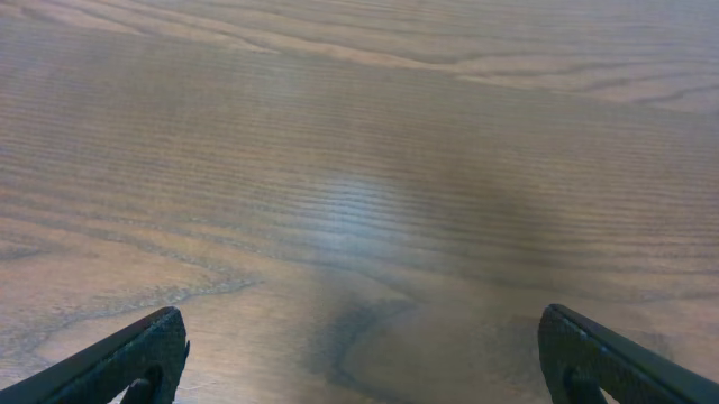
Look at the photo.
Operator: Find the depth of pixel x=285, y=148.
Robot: ~234 millimeters
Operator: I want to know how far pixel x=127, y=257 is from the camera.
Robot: ~190 millimeters
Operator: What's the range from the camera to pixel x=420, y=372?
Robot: ~172 millimeters
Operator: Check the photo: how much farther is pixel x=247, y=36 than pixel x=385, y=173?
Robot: ~58 millimeters
